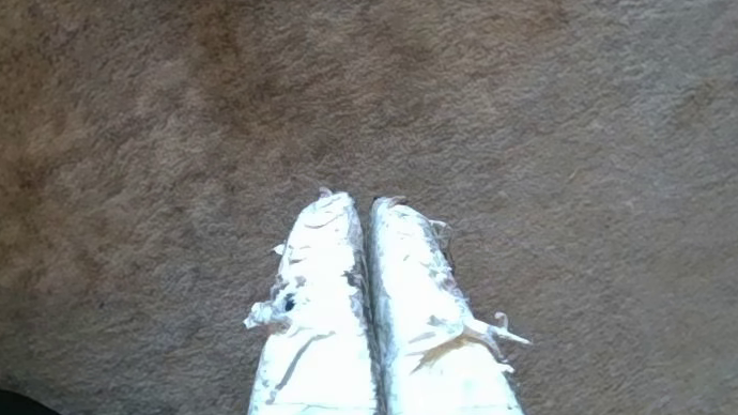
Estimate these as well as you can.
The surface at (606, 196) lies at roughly 578 mm from the camera.
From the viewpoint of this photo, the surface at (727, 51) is 576 mm away.
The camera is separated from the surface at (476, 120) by 562 mm.
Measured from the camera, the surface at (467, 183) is 566 mm away.
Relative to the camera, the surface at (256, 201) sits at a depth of 551 mm.
